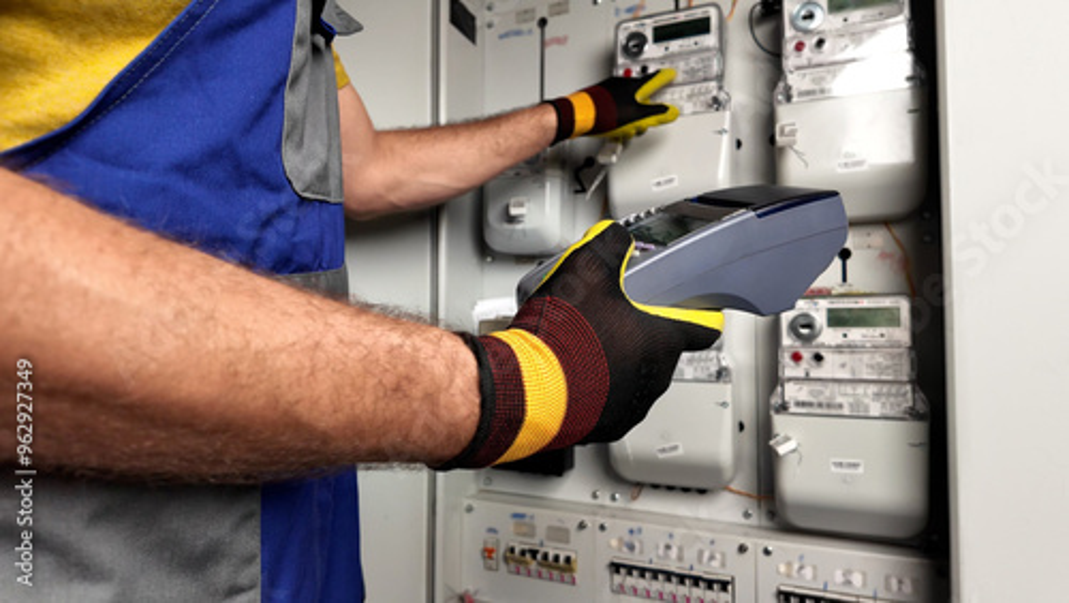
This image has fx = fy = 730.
Would a 24 centimetres slot accommodate the work glove near (x=578, y=358) widthwise? Answer yes or no. Yes
How far away from the viewer does the glove cuff near (x=484, y=409) sit? No need to be exact. Spell it out. Thirty-nine centimetres
